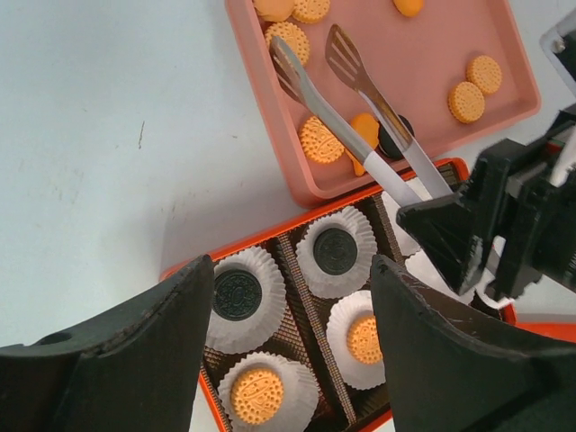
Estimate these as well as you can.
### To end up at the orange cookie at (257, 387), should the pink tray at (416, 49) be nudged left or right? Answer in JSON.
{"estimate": "left"}

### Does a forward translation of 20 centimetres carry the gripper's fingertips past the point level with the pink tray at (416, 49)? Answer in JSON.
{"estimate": false}

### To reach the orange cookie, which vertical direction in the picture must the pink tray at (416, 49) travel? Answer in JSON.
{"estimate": "down"}

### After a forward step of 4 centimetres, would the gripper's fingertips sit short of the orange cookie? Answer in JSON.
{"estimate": false}

